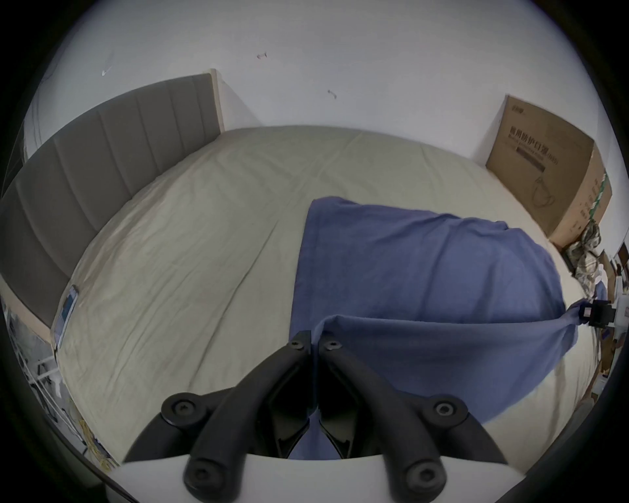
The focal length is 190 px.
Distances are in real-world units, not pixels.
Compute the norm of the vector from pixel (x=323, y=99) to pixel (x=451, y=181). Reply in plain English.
~663mm
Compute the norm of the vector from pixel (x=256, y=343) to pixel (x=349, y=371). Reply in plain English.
~129mm
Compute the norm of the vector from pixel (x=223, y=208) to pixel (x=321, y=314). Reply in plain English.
~255mm
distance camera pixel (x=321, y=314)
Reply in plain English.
189mm.
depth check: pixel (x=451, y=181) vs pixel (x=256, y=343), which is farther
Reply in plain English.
The more distant is pixel (x=451, y=181).
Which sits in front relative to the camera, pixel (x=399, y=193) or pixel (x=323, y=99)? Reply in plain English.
Pixel (x=399, y=193), I think.
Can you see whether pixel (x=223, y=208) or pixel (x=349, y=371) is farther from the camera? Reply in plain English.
That's pixel (x=223, y=208).
